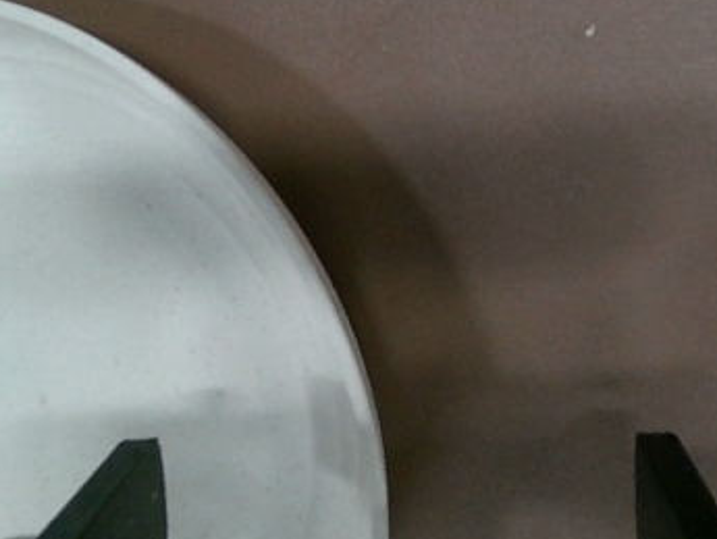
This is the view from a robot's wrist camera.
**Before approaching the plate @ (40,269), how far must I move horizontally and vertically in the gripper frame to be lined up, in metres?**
left 0.086, up 0.030

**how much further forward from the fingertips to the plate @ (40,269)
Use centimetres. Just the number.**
2.9

